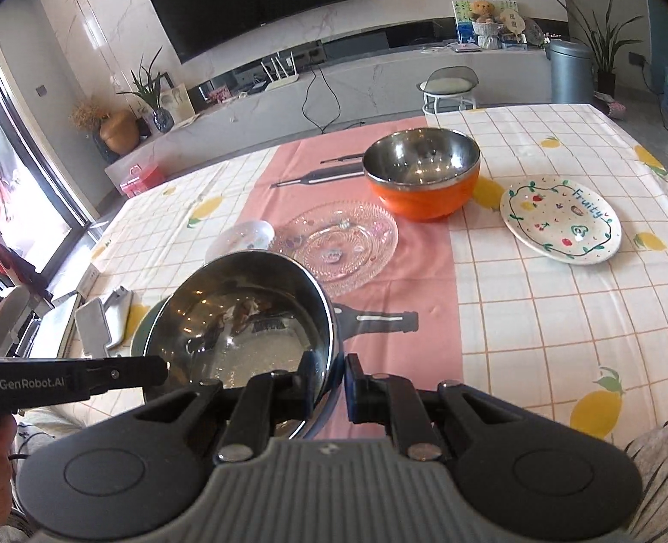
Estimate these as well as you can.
**Question:** What depth does the camera see point (431, 175) at? Answer in a sentence.
**Answer:** Point (431, 175) sits 34.1 centimetres from the camera.

**Question:** What's the range from the camera to point (199, 60)? Answer in a sentence.
**Answer:** Point (199, 60) sits 161.5 centimetres from the camera.

**Question:** Roughly how far is point (376, 187) from point (431, 175) in the actual scene? Answer in a sentence.
**Answer:** The segment joining point (376, 187) and point (431, 175) has a length of 7.8 centimetres.

**Question:** what is the distance from camera to point (523, 65) minus the distance to point (376, 187)
Answer in a sentence.
**Answer:** Behind point (376, 187), at a greater camera distance, sits point (523, 65), by 88.1 centimetres.

